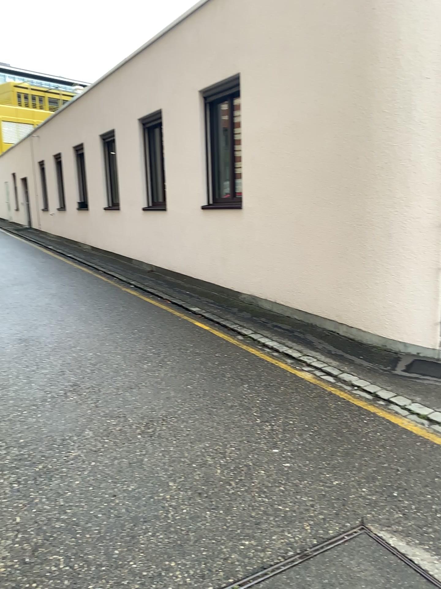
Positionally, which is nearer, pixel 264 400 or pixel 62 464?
pixel 62 464

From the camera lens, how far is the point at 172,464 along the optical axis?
2.85m

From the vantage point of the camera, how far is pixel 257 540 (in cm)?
223

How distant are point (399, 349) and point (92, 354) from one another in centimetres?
298

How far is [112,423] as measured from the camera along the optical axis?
11.0 feet

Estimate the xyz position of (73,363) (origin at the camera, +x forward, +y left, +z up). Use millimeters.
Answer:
(4449, 1331, -687)

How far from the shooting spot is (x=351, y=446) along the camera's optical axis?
122 inches

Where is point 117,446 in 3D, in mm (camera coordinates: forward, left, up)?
(3037, 637, -983)

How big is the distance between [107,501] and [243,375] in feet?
6.59

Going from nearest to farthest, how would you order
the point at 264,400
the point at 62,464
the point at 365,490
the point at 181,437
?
the point at 365,490
the point at 62,464
the point at 181,437
the point at 264,400

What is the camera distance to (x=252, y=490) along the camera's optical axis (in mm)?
2623

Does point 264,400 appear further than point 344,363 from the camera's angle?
No

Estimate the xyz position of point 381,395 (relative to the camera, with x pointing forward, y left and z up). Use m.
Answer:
(3.90, -1.29, -0.86)

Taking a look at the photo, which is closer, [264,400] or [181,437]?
[181,437]

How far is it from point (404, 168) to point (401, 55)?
99 centimetres

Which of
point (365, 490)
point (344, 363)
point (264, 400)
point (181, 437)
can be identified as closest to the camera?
point (365, 490)

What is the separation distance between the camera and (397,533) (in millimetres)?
2297

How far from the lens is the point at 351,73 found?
4.74 metres

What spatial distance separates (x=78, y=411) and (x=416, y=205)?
3417 millimetres

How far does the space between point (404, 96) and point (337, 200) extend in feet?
3.65

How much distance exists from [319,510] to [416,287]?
9.05 feet

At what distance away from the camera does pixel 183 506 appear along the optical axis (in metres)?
2.47

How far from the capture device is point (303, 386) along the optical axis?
161 inches
